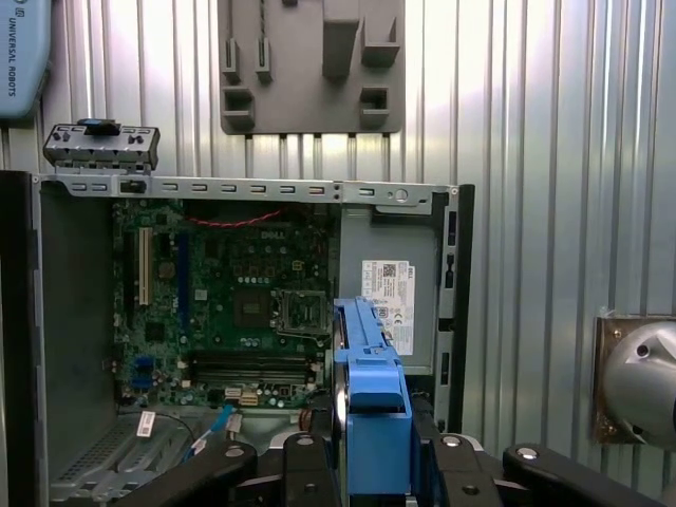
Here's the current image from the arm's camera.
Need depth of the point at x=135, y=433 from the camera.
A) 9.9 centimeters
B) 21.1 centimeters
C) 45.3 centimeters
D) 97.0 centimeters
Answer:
C
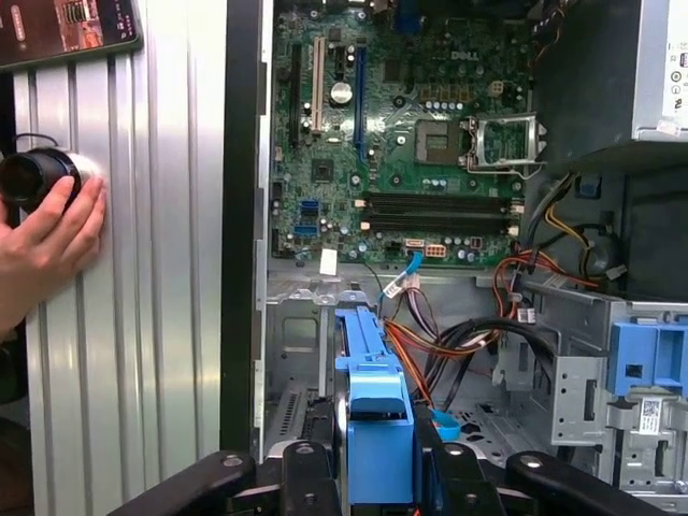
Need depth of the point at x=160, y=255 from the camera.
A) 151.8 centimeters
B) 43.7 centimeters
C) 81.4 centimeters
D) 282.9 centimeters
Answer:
B
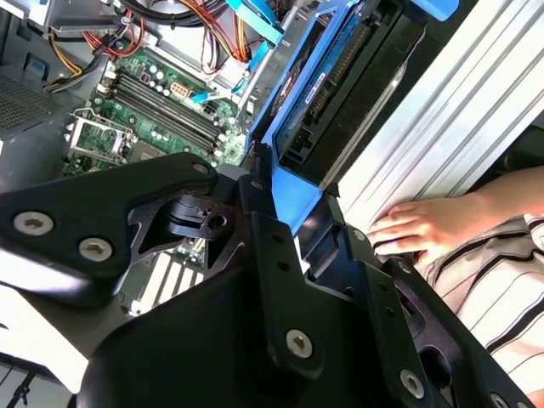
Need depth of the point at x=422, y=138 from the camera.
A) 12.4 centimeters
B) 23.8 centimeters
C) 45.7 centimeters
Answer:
C
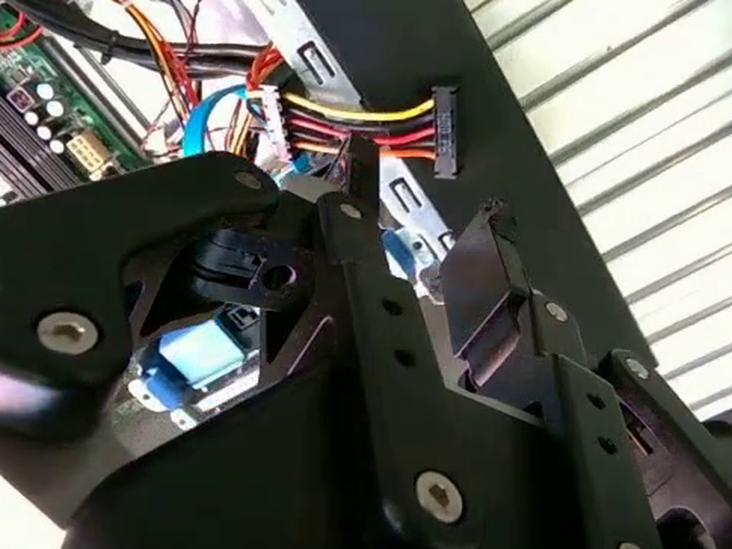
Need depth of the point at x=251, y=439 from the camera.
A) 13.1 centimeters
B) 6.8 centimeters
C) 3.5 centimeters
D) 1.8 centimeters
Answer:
B
